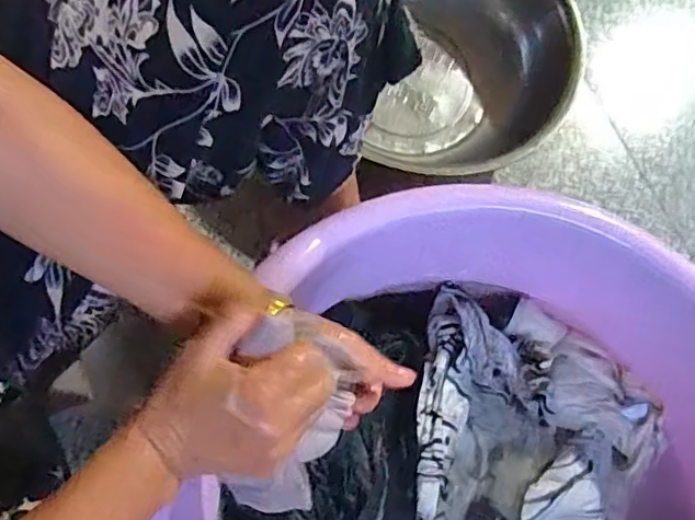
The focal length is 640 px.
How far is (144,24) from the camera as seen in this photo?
0.362 m

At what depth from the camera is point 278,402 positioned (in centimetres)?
35.1

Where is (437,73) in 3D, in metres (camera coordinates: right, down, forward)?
(0.122, -0.250, 0.860)

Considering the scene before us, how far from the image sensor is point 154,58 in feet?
1.221

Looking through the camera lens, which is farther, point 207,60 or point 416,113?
point 416,113

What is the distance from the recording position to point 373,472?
1.972 feet

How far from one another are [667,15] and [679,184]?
27.8 cm

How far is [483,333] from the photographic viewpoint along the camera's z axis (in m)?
0.657

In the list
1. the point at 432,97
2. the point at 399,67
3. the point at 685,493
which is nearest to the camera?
the point at 399,67

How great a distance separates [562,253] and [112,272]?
409 millimetres

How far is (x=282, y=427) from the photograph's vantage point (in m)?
0.359

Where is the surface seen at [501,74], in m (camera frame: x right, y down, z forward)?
(0.201, -0.241, 0.833)

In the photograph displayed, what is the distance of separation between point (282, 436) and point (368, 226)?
9.52 inches

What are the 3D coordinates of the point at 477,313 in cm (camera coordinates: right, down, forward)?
(13.6, 5.6, 65.9)

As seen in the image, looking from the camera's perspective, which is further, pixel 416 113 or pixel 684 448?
pixel 416 113

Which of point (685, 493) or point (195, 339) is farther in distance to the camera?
point (685, 493)

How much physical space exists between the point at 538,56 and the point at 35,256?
25.50 inches

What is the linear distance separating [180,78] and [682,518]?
626 millimetres

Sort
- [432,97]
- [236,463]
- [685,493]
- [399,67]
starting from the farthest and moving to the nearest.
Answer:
[432,97], [685,493], [399,67], [236,463]

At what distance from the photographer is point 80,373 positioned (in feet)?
1.579

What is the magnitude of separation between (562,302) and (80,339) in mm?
471

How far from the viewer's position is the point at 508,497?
2.103ft

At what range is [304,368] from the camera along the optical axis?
14.41 inches
